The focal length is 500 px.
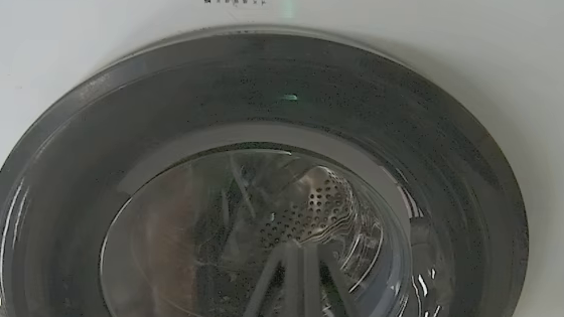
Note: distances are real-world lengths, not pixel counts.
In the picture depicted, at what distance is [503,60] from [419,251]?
0.170 meters

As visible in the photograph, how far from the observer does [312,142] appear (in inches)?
15.28

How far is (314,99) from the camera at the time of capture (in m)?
0.351

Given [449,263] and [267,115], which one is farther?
[449,263]

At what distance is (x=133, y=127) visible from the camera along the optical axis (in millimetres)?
361

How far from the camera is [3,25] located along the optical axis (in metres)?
0.356

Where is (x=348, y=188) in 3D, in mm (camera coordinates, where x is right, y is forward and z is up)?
(61, 450, -28)

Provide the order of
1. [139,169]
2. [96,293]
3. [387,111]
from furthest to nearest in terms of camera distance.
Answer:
[96,293] → [139,169] → [387,111]

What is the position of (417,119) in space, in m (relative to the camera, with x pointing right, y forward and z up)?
(0.096, 0.354, 0.028)

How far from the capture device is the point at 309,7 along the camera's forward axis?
0.361 metres

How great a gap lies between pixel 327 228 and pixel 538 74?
0.747 feet

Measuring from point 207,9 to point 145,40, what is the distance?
0.052m

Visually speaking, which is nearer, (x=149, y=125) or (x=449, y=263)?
(x=149, y=125)

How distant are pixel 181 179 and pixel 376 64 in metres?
0.200

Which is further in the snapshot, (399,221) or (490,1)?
(399,221)

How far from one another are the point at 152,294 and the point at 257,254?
0.368ft

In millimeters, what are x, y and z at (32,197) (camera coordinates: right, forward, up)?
(-186, 373, -30)

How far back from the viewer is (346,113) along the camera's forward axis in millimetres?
360

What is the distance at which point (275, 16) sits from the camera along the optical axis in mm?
362

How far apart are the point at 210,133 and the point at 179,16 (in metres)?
0.087

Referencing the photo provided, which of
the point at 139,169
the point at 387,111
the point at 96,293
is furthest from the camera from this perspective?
the point at 96,293

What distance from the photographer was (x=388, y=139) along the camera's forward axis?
37.1cm

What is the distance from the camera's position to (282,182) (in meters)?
0.458
